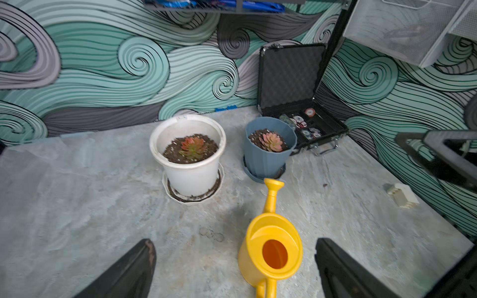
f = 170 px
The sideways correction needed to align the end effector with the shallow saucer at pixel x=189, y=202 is one hundred seventeen millimetres to the left.
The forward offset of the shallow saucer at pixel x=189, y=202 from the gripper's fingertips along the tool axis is two hundred sixty-five millimetres.
